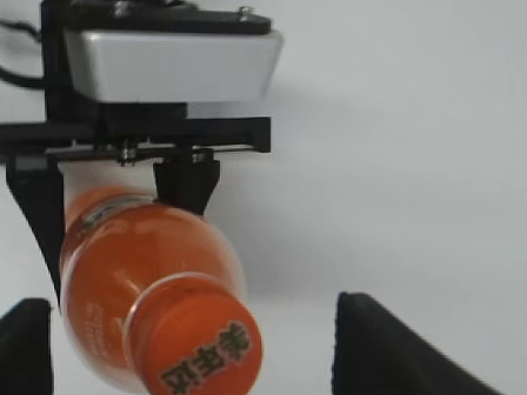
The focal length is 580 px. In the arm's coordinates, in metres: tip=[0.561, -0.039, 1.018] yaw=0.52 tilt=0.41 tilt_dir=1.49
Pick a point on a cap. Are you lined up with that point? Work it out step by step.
Cap: at (198, 359)
Where the gripper would land: (191, 333)
Gap right in the picture ≈ 0.001 m
Gap up in the picture ≈ -0.005 m
Picture right, in the arm's axes = (cos(yaw), sin(yaw)) = (cos(0.52), sin(0.52)) = (0.868, 0.497)
Picture up, in the arm's axes = (-sin(yaw), cos(yaw)) = (-0.497, 0.868)
Move = gap right × picture right + gap up × picture up = 0.001 × (0.868, 0.497) + (-0.005) × (-0.497, 0.868) = (0.003, -0.004) m
Target = tip + move = (0.561, -0.039) + (0.003, -0.004) = (0.564, -0.043) m
Distance to move = √(0.003² + (-0.004)²) = 0.005 m
Lined up (within 0.02 m)? 0.005 < 0.02, so yes
